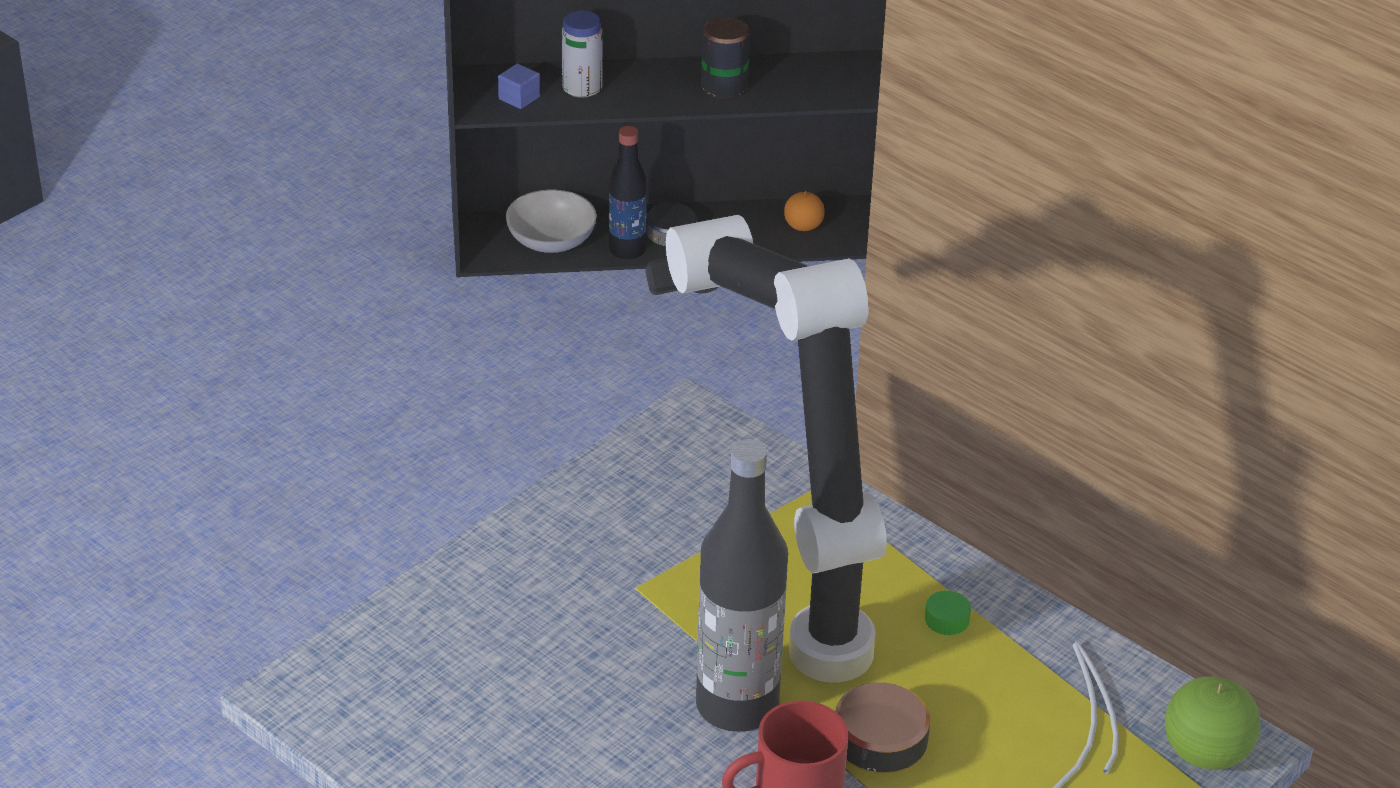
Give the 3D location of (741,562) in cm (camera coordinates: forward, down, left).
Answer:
(236.9, 14.4, -3.5)

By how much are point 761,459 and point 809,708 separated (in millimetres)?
247

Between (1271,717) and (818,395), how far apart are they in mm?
839

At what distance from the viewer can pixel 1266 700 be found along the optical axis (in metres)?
2.97

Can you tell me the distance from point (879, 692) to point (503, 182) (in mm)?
2245

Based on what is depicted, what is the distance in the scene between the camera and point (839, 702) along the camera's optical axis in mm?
2478

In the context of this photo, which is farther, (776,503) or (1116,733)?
(776,503)

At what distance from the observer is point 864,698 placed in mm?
2479

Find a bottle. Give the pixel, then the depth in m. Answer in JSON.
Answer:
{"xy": [741, 602], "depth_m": 2.389}

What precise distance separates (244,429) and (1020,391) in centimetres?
157.4

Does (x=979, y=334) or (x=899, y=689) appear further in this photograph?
(x=979, y=334)

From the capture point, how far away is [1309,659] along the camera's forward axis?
2891 millimetres

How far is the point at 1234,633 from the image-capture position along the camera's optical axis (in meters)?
2.95

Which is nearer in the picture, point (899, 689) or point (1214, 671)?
point (899, 689)

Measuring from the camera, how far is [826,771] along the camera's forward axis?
237.4cm

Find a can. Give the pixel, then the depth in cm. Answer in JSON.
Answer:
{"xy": [884, 726], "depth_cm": 245.3}

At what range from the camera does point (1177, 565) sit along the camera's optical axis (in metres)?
2.96

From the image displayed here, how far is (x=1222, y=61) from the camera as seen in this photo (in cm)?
259.4

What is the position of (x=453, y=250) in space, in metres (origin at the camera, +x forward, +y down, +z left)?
(4.546, -0.235, 0.404)
